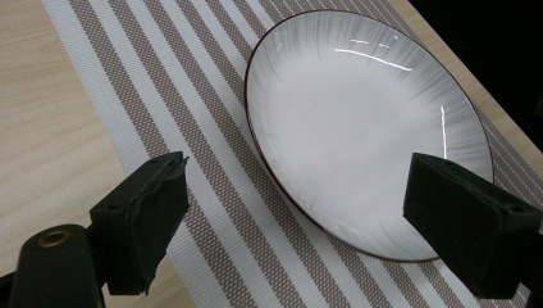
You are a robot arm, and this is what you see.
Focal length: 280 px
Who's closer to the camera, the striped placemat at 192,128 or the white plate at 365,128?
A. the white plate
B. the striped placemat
B
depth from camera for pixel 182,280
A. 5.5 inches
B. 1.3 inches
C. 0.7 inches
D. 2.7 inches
A
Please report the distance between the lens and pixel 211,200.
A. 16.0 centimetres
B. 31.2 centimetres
A
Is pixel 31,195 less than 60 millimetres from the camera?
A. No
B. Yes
A
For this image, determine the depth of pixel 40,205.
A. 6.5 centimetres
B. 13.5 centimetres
B
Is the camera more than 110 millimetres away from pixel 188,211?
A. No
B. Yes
B
